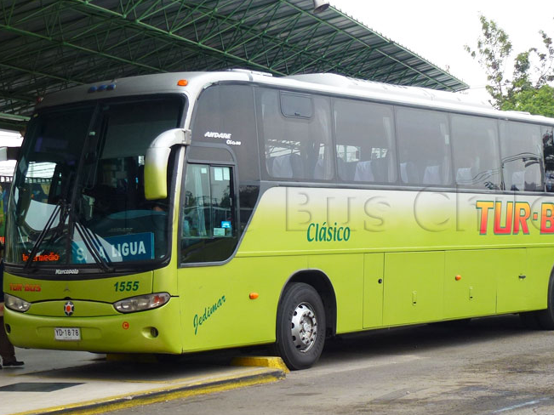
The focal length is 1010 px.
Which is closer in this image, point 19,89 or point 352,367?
point 352,367

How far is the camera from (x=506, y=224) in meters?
15.7

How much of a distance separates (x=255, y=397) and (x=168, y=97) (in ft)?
11.1

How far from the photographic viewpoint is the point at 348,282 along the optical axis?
507 inches

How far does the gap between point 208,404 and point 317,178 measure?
3.77m

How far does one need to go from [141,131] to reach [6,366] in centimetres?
386

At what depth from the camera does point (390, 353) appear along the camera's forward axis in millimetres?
14067

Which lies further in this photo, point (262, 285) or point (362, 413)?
point (262, 285)

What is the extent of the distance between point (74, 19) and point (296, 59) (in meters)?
8.67

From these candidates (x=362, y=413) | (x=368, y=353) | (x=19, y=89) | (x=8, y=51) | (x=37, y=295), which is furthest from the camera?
(x=19, y=89)

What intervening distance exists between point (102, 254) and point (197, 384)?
5.71 ft

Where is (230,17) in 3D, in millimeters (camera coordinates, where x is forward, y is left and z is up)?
(25051, 1161, 4720)

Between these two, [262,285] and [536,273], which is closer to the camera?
[262,285]

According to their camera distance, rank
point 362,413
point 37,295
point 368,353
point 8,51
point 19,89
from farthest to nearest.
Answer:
point 19,89, point 8,51, point 368,353, point 37,295, point 362,413

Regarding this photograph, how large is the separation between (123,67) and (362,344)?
17.0 meters

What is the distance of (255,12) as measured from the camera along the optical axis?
83.7 ft

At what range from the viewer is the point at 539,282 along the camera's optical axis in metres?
16.5

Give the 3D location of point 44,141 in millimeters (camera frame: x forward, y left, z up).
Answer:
(11706, 2680, 761)

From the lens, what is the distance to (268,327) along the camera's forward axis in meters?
11.8

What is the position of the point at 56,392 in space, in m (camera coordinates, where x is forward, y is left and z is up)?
(10.26, 2.23, -1.87)

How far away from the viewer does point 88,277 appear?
35.5 feet

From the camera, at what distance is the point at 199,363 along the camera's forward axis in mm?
12604

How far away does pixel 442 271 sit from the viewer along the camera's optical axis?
14434 mm
